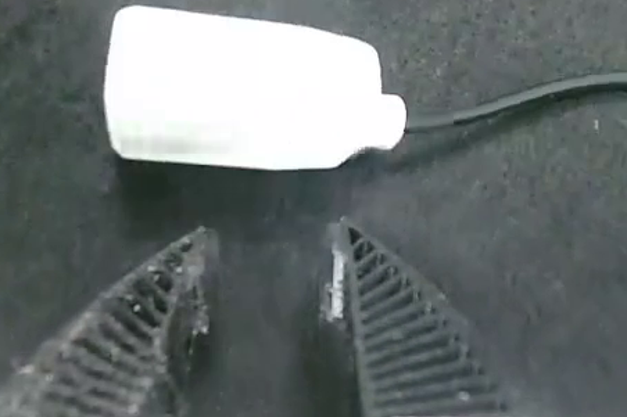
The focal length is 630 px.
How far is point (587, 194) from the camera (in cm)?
14.7
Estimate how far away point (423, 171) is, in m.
0.14
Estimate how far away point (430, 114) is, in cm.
14.2
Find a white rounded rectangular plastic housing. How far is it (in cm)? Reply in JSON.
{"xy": [240, 92], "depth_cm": 11.2}
